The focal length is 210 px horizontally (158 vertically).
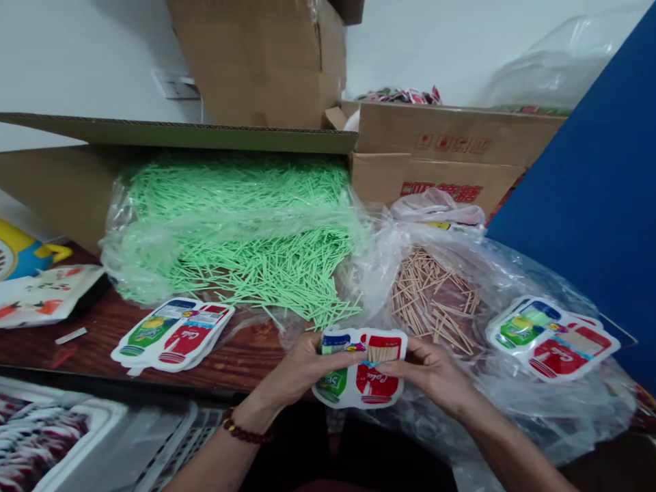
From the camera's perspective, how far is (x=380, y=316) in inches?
15.40

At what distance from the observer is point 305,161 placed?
576mm

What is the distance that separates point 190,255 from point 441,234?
22.29 inches

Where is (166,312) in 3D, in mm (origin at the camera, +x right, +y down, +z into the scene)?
(-285, 159, 426)

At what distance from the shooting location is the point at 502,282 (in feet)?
1.288

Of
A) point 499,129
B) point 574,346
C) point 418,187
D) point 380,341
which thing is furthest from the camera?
point 418,187

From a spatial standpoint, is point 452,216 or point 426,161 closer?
point 452,216

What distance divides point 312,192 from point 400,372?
506 mm

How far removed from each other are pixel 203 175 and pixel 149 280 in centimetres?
33.0

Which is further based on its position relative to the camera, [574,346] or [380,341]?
[574,346]

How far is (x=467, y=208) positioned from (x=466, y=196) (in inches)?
6.36

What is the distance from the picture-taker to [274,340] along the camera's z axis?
388 mm

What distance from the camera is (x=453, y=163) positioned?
0.550 m

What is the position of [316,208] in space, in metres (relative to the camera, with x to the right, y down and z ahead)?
(-0.025, -0.122, 0.534)

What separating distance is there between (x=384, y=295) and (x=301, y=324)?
0.546 ft

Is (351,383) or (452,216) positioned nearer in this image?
(351,383)

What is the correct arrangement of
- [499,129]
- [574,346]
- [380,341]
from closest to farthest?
[380,341]
[574,346]
[499,129]

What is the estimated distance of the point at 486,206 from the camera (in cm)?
65.0

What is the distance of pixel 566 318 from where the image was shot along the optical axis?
0.312 meters

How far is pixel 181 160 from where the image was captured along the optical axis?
23.23 inches

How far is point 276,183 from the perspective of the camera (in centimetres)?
55.5

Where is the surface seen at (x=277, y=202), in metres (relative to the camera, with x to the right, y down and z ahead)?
(-0.118, -0.138, 0.537)

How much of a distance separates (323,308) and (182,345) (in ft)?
0.756
